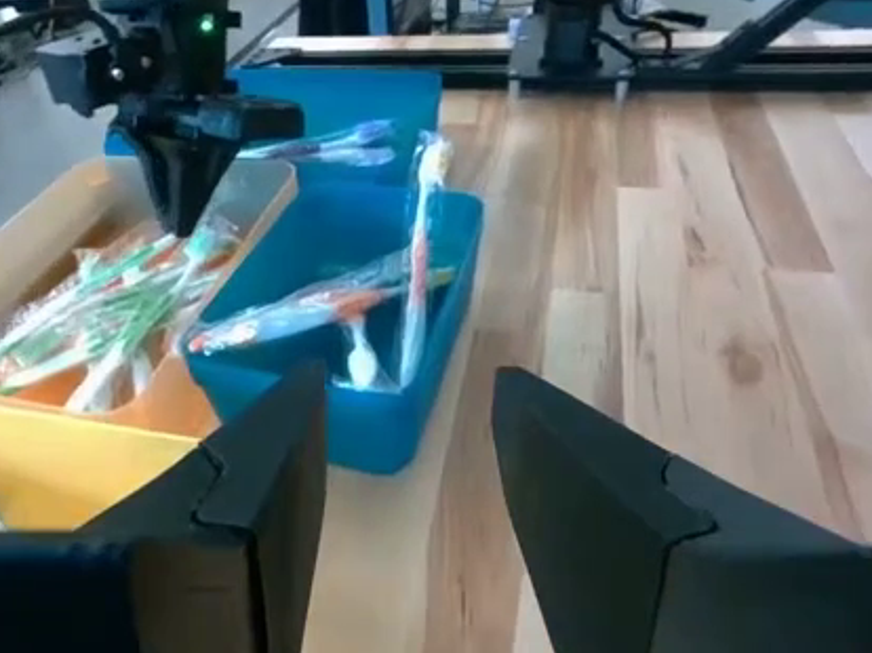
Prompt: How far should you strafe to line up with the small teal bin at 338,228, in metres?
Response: left: 0.017 m

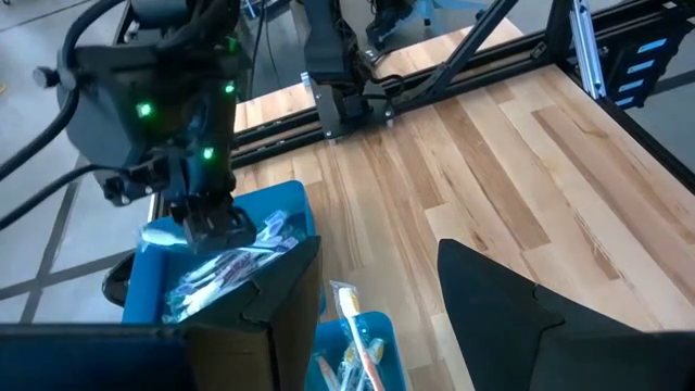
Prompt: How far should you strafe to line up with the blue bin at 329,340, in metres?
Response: left: 0.034 m

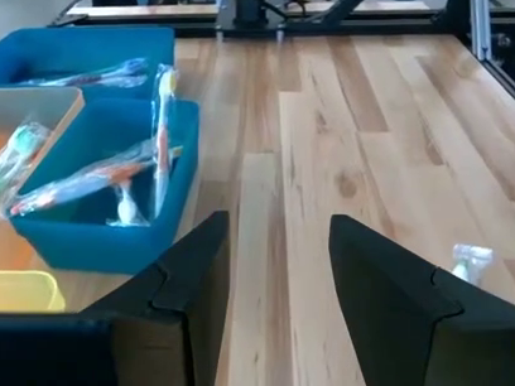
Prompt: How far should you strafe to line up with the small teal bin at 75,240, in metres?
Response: left: 0.138 m

